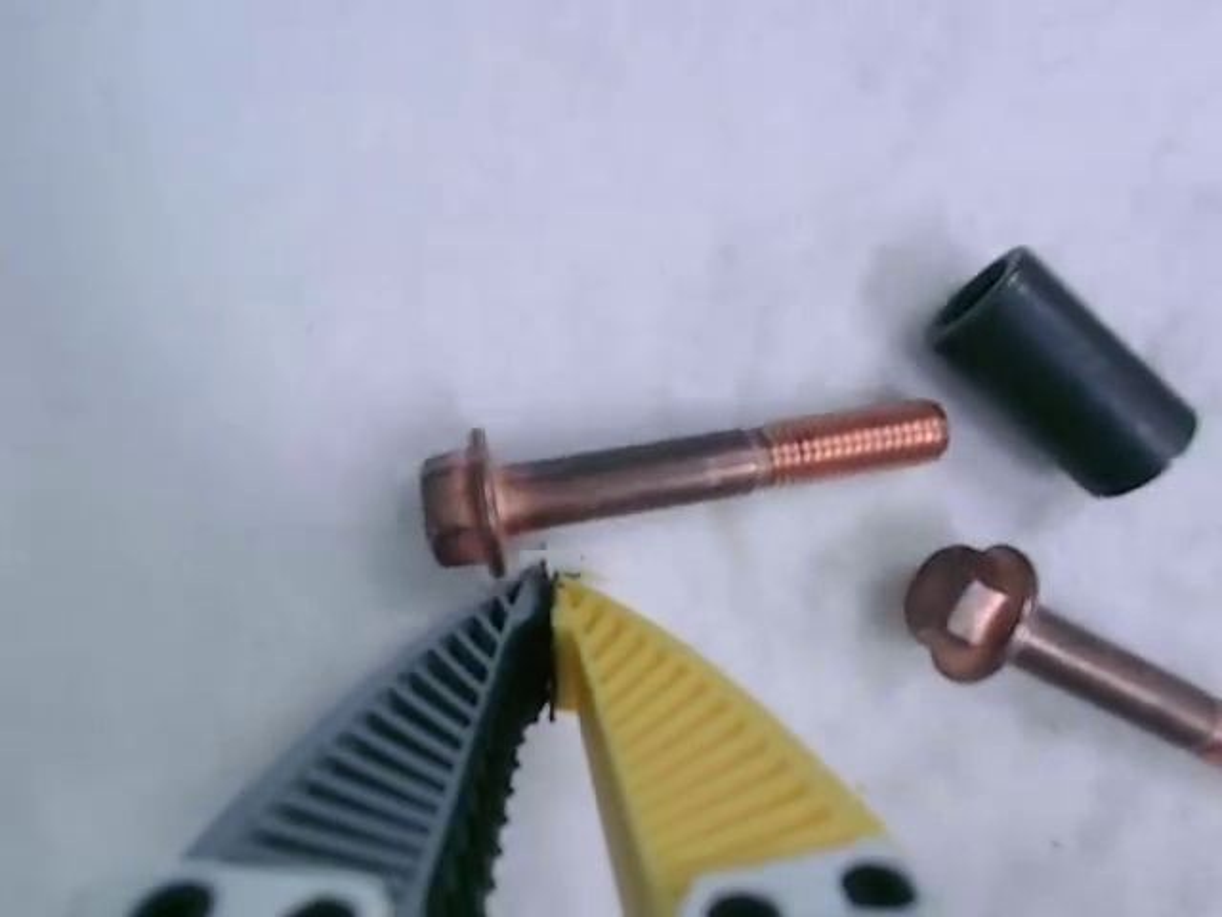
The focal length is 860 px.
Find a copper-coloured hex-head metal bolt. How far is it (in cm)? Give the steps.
Position in the image: (974, 610)
Edges: (908, 589), (1177, 676)
Size in pixels = √((1177 − 908)² + (676 − 589)²) = 283 px
Real size ≈ 3.7 cm
Distance from the camera = focal length × real size ÷ size in pixels = 860 × 3.7 ÷ 283 = 11.2 cm
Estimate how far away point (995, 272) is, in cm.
11.7
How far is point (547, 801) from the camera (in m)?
0.122
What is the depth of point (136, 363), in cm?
11.5
